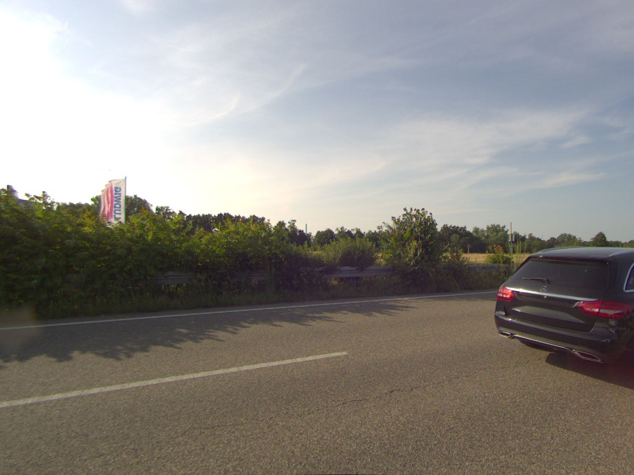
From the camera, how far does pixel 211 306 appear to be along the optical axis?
8.37 metres

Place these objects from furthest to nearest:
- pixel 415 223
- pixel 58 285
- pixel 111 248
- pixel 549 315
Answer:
pixel 415 223
pixel 111 248
pixel 58 285
pixel 549 315

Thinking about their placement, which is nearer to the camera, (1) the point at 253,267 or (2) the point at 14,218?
(2) the point at 14,218

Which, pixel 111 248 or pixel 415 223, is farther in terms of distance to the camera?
pixel 415 223

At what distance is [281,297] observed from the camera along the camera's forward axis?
9366 mm

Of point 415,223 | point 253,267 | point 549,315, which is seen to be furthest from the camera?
point 415,223

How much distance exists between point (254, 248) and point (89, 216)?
367 centimetres

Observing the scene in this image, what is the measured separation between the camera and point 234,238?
392 inches

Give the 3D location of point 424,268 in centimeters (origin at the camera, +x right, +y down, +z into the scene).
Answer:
(315, 87, 1115)

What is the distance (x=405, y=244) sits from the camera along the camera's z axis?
38.0 feet

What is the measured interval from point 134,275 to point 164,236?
1.13 meters

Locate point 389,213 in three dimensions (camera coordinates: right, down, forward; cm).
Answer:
(245, -76, 1303)

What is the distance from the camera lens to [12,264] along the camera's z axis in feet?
25.4

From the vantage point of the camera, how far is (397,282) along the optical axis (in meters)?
11.1

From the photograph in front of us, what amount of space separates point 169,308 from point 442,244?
9266mm

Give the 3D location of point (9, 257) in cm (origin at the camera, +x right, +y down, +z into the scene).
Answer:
(-578, 37, 778)

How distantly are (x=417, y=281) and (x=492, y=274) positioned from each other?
7610mm

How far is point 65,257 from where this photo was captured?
26.8ft

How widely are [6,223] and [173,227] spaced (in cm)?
300

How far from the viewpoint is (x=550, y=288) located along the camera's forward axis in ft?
10.9

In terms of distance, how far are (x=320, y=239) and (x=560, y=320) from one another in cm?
823

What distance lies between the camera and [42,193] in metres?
8.30

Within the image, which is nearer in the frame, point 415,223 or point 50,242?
point 50,242
